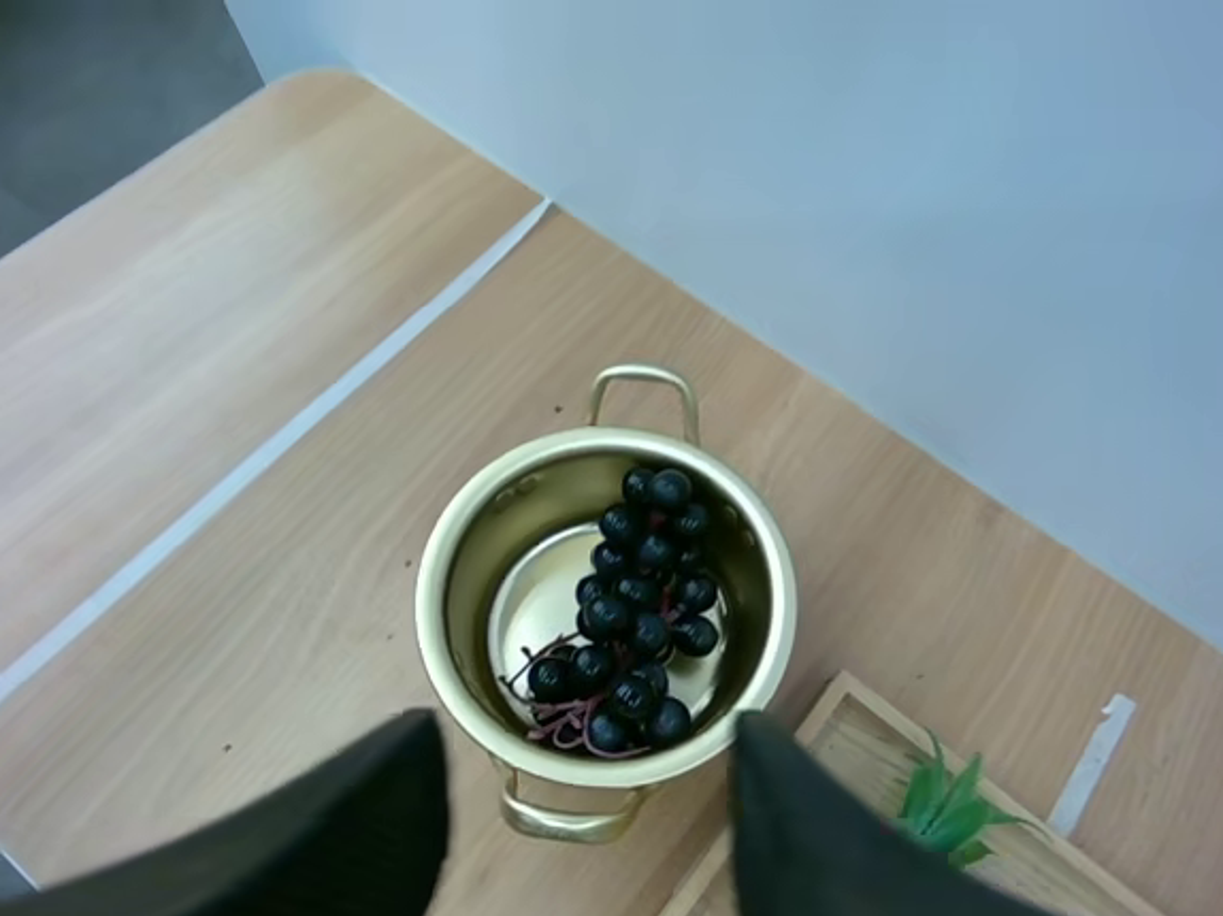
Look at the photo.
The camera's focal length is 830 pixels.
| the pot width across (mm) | 164 |
